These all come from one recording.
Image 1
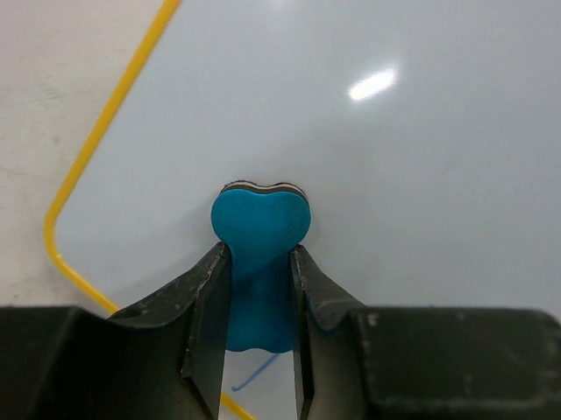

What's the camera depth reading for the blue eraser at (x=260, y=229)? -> I'd say 0.132 m.
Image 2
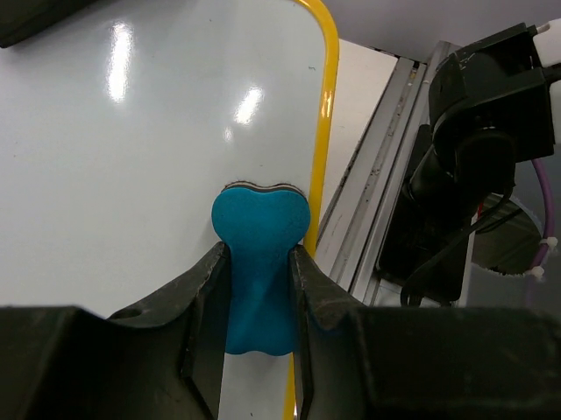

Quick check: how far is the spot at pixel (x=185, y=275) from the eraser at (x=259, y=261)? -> About 0.033 m.
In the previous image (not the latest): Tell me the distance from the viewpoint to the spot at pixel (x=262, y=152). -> 0.160 m, roughly.
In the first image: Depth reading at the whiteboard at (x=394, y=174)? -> It's 0.159 m away.
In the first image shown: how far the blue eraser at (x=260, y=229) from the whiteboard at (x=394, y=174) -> Roughly 0.071 m.
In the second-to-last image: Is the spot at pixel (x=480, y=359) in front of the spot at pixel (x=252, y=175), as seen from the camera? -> yes
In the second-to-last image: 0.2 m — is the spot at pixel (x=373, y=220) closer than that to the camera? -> yes
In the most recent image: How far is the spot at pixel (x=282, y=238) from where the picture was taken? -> Roughly 0.129 m from the viewpoint.
